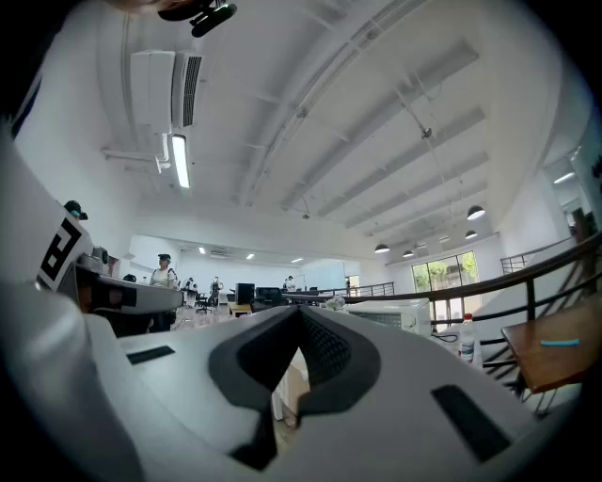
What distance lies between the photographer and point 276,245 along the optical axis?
4170 mm

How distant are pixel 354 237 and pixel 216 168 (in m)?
5.31

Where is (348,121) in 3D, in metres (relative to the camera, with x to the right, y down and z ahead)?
(0.785, -1.989, 1.970)

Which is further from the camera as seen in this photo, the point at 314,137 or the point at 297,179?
the point at 297,179

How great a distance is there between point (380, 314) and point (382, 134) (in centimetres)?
305.8

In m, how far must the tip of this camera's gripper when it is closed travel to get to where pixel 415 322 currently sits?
0.63

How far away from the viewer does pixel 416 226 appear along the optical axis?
5.09 meters

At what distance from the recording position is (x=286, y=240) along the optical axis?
14.325ft

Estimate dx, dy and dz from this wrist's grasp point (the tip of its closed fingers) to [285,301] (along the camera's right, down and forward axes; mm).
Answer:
(-217, 776, 1620)

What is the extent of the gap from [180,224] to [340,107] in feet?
14.71

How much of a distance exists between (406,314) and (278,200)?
4.12 m

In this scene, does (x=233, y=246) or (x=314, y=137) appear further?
(x=233, y=246)

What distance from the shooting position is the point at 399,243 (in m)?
5.94

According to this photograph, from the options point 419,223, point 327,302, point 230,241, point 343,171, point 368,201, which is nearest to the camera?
point 327,302

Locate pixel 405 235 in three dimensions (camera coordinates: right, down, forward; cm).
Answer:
(464.3, -7.8, 555.6)

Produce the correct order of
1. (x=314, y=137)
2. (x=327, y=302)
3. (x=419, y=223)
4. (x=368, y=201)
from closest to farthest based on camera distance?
(x=327, y=302), (x=314, y=137), (x=368, y=201), (x=419, y=223)

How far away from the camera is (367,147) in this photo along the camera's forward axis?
2.48m

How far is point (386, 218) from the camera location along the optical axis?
4937mm

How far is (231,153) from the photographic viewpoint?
2.41 meters

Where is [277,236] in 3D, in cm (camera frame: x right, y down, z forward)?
(-78.5, -2.4, 424.9)

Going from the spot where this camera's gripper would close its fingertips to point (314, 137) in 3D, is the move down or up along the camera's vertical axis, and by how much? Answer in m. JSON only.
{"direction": "up", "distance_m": 1.895}

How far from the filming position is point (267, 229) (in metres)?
4.17

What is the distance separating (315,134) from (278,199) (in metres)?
2.24

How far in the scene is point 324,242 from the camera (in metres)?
5.02

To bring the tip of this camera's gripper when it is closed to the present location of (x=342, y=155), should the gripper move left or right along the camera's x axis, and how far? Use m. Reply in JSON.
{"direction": "right", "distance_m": 0.807}

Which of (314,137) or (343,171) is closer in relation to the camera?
(314,137)

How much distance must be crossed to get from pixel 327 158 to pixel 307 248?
9.177ft
